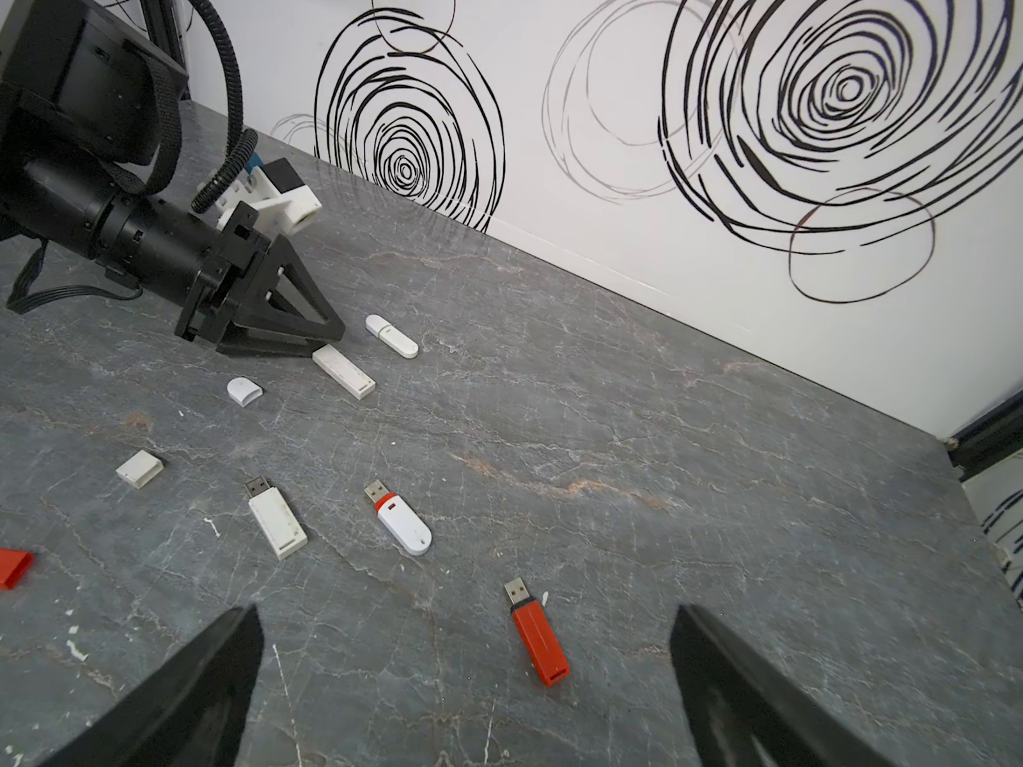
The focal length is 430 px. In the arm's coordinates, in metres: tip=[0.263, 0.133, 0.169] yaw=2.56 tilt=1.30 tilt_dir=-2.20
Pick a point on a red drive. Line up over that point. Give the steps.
Red drive: at (539, 640)
Going straight down, the gripper lands at: (416, 764)
Offset right in the picture ≈ 0.064 m
Offset up in the picture ≈ 0.052 m
Picture right, in the arm's axes = (cos(yaw), sin(yaw)) = (cos(2.56), sin(2.56)) = (-0.836, 0.549)
Picture up, in the arm's axes = (-sin(yaw), cos(yaw)) = (-0.549, -0.836)
Move = offset right × picture right + offset up × picture up = 0.064 × (-0.836, 0.549) + 0.052 × (-0.549, -0.836) = (-0.082, -0.008) m
Goal = tip + move = (0.263, 0.133) + (-0.082, -0.008) = (0.181, 0.125) m
Length of the move = √((-0.082)² + (-0.008)²) = 0.082 m
Already lined up (within 0.02 m)? 0.082 ≥ 0.02, so no
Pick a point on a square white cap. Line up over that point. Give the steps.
Square white cap: at (139, 468)
Going straight down, the gripper lands at: (416, 764)
Offset right in the picture ≈ -0.184 m
Offset up in the picture ≈ 0.125 m
Picture right, in the arm's axes = (cos(yaw), sin(yaw)) = (cos(2.56), sin(2.56)) = (-0.836, 0.549)
Picture up, in the arm's axes = (-sin(yaw), cos(yaw)) = (-0.549, -0.836)
Move = offset right × picture right + offset up × picture up = -0.184 × (-0.836, 0.549) + 0.125 × (-0.549, -0.836) = (0.085, -0.206) m
Goal = tip + move = (0.263, 0.133) + (0.085, -0.206) = (0.348, -0.073) m
Length of the move = √(0.085² + (-0.206)²) = 0.223 m
Already lined up (within 0.02 m)? 0.223 ≥ 0.02, so no
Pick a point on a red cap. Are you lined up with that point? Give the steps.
Red cap: at (2, 567)
Going straight down, the gripper lands at: (416, 764)
Offset right in the picture ≈ -0.217 m
Offset up in the picture ≈ 0.064 m
Picture right, in the arm's axes = (cos(yaw), sin(yaw)) = (cos(2.56), sin(2.56)) = (-0.836, 0.549)
Picture up, in the arm's axes = (-sin(yaw), cos(yaw)) = (-0.549, -0.836)
Move = offset right × picture right + offset up × picture up = -0.217 × (-0.836, 0.549) + 0.064 × (-0.549, -0.836) = (0.146, -0.173) m
Goal = tip + move = (0.263, 0.133) + (0.146, -0.173) = (0.409, -0.040) m
Length of the move = √(0.146² + (-0.173)²) = 0.226 m
Lined up (within 0.02 m)? 0.226 ≥ 0.02, so no
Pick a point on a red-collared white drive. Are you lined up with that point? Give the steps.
Red-collared white drive: at (405, 525)
Going straight down, the gripper lands at: (416, 764)
Offset right in the picture ≈ -0.019 m
Offset up in the picture ≈ 0.109 m
Picture right, in the arm's axes = (cos(yaw), sin(yaw)) = (cos(2.56), sin(2.56)) = (-0.836, 0.549)
Picture up, in the arm's axes = (-sin(yaw), cos(yaw)) = (-0.549, -0.836)
Move = offset right × picture right + offset up × picture up = -0.019 × (-0.836, 0.549) + 0.109 × (-0.549, -0.836) = (-0.044, -0.102) m
Goal = tip + move = (0.263, 0.133) + (-0.044, -0.102) = (0.219, 0.031) m
Length of the move = √((-0.044)² + (-0.102)²) = 0.111 m
Lined up (within 0.02 m)? 0.111 ≥ 0.02, so no
